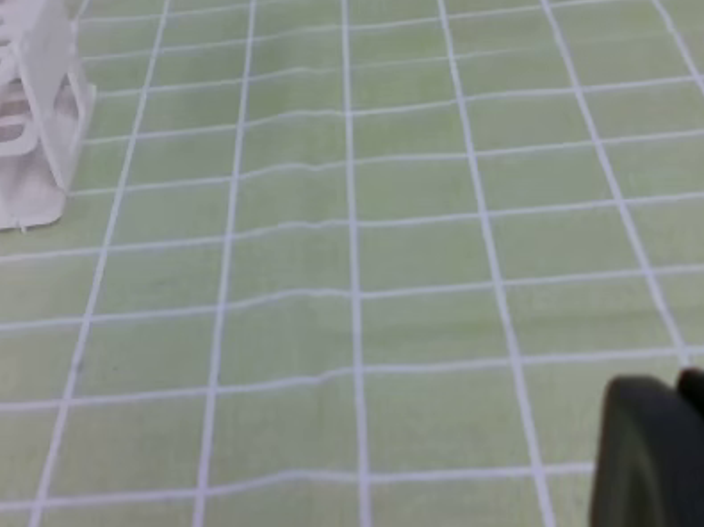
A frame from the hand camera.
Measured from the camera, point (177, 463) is 31.9 cm away.
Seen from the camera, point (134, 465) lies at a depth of 32.0 cm.
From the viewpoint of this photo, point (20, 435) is 33.4 cm away.
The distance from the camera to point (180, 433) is 32.9 cm.
